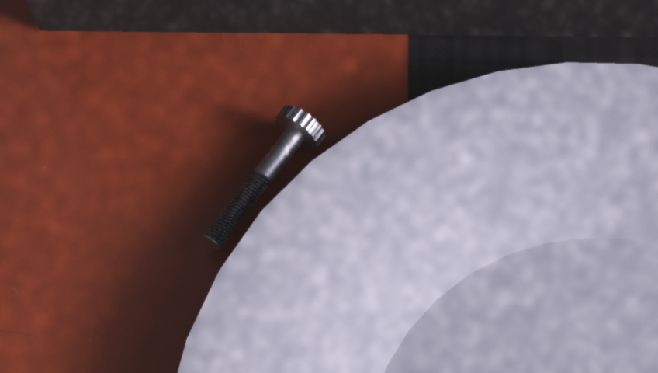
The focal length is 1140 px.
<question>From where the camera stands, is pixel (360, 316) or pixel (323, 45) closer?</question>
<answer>pixel (360, 316)</answer>
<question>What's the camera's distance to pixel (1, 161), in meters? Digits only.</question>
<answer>0.323</answer>
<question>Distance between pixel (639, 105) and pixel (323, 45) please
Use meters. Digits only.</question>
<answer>0.092</answer>
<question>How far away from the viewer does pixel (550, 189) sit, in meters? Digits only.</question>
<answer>0.306</answer>
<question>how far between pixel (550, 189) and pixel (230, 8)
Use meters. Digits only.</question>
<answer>0.104</answer>
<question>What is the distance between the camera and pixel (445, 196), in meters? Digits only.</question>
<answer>0.304</answer>
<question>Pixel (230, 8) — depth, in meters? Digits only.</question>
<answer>0.328</answer>
